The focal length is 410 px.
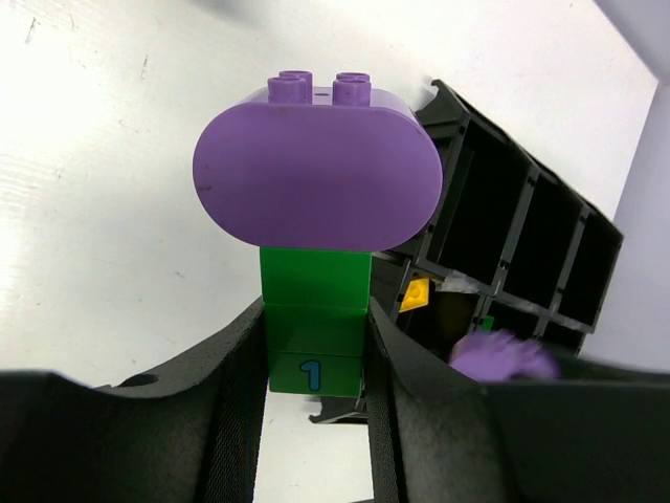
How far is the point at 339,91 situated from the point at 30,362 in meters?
0.303

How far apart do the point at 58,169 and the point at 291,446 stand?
32.6cm

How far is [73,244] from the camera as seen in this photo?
28.2cm

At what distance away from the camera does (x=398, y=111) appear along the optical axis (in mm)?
95

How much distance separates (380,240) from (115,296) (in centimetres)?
26.3

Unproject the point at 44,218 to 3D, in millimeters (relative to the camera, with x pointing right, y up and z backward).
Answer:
(-192, 24, -269)

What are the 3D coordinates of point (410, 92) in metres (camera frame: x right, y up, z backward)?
(0.077, 0.161, -0.407)

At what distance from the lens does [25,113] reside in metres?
0.253

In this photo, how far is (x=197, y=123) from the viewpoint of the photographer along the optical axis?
30.8 centimetres

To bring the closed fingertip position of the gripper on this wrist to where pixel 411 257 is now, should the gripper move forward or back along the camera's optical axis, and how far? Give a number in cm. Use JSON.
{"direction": "forward", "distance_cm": 20.1}

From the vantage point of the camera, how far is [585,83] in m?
0.564

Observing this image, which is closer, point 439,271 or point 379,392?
point 379,392

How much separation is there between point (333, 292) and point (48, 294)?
251 millimetres

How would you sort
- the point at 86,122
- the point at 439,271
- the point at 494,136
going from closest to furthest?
the point at 86,122
the point at 439,271
the point at 494,136

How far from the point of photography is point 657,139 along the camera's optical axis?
0.675m

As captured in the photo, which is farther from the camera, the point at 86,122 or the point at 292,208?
the point at 86,122

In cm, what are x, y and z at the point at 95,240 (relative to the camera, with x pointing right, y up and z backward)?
(-16.8, 1.0, -28.8)

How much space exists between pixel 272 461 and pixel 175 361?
37.0 cm

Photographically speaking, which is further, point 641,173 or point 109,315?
point 641,173

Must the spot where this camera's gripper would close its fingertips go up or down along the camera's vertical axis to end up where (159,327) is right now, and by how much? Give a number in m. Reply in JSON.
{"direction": "down", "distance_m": 0.040}

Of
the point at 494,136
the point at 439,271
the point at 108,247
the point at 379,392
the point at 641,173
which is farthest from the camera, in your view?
the point at 641,173

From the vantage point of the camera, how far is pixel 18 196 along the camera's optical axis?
0.260 m

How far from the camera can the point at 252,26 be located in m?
0.315

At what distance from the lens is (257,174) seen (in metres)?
0.100

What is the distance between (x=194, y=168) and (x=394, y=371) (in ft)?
0.221

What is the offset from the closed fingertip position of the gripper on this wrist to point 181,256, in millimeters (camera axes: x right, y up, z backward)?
(-114, 16, -172)

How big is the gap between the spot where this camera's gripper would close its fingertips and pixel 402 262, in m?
0.224
